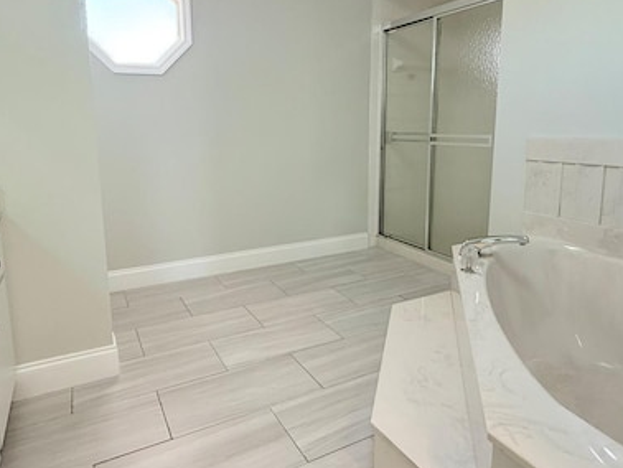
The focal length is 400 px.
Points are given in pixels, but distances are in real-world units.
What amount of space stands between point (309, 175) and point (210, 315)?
4.34ft

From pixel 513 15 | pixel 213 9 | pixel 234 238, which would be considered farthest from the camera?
pixel 234 238

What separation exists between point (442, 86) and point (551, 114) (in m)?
1.08

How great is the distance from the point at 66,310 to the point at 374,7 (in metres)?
2.88

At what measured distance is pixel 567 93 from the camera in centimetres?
179

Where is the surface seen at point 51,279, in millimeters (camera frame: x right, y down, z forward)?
(-1023, 168, 1518)

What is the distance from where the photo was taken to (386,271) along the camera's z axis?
2.92 meters

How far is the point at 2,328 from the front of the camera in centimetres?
131

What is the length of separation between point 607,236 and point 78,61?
2.21 meters

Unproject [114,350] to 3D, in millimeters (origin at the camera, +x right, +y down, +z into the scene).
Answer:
(-842, 477, 1692)

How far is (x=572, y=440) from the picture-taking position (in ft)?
2.51

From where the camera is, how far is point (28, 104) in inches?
51.7

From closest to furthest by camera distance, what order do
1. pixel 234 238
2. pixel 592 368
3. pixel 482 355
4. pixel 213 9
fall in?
pixel 482 355
pixel 592 368
pixel 213 9
pixel 234 238

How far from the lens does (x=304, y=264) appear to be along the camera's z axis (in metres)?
3.03

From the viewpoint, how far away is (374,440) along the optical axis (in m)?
1.24

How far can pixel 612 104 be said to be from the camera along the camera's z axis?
1.65m

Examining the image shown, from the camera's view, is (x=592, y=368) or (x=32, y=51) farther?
(x=592, y=368)

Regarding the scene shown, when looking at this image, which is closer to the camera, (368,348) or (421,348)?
(421,348)

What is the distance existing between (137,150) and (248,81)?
0.87 meters

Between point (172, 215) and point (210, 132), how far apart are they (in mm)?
604

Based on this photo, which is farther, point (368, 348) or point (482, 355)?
point (368, 348)

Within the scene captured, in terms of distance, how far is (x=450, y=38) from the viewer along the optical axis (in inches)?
105

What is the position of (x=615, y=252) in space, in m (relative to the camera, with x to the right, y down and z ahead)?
(1.23, 0.06, 1.74)
